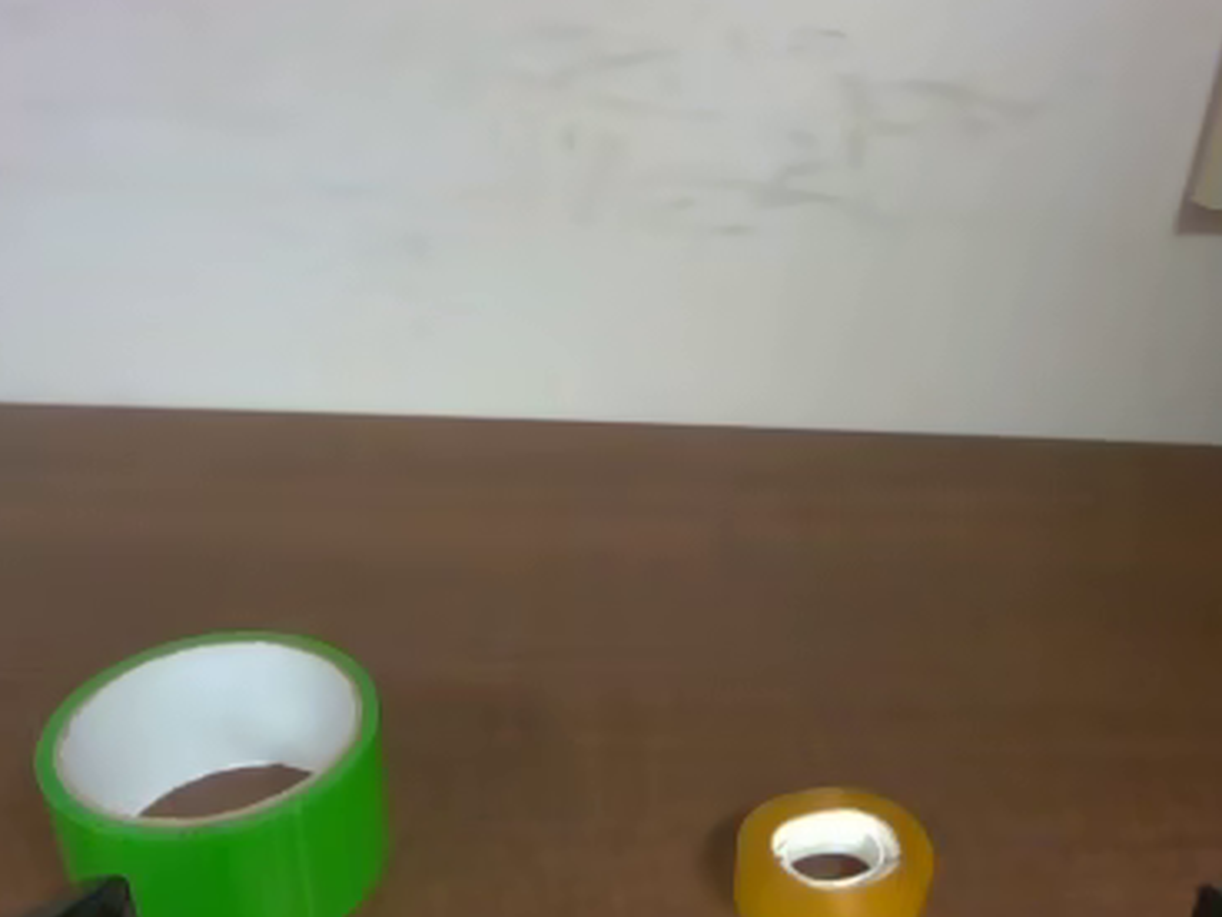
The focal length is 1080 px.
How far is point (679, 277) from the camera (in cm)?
59.2
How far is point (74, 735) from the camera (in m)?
0.299
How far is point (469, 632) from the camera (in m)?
0.433
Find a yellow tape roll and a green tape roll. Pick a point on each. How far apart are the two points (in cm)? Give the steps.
Yellow tape roll: at (831, 875), depth ~ 32.2 cm
Green tape roll: at (227, 702), depth ~ 33.8 cm
Offset in the image plane ~ 19.4 cm
Depth offset = 33.8 - 32.2 = 1.6 cm
Straight-line distance = sqrt(offset in the image plane**2 + depth offset**2) = sqrt(19.4**2 + 1.6**2) = 19.5 cm
